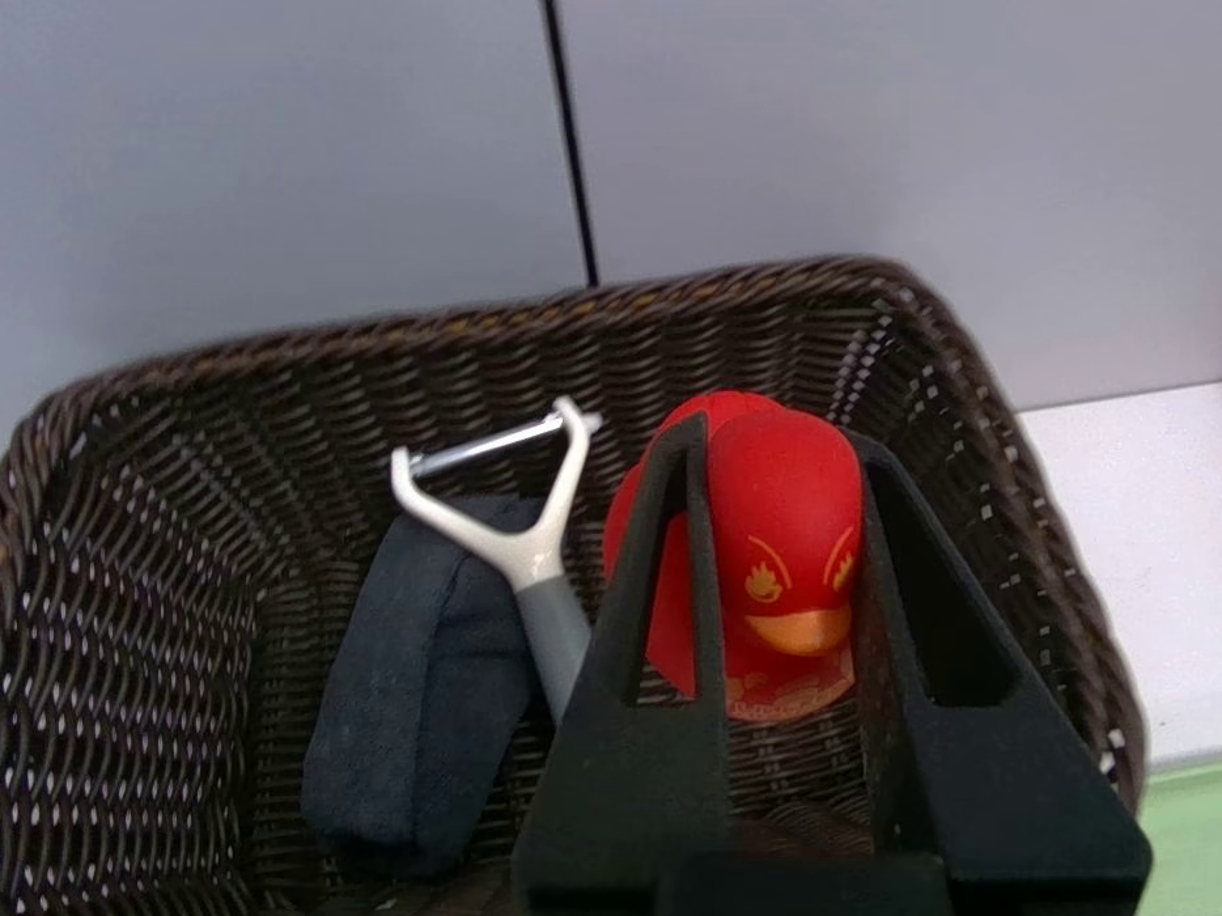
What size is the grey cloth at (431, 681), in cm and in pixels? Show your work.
Actual span ~ 9.8 cm
Opposite edges: (361, 869), (477, 559)
Apparent span = sqrt((477 - 361)**2 + (869 - 559)**2) = 331 px
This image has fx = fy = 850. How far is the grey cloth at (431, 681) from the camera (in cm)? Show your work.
Depth = focal length * actual span / apparent span = 850 * 9.8 / 331 = 25.2 cm
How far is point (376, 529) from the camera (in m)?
0.329
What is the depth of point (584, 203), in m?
0.258
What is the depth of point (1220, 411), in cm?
38.5
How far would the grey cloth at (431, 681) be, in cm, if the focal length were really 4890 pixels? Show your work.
Depth = focal length * actual span / apparent span = 4890 * 9.8 / 331 = 144.8 cm
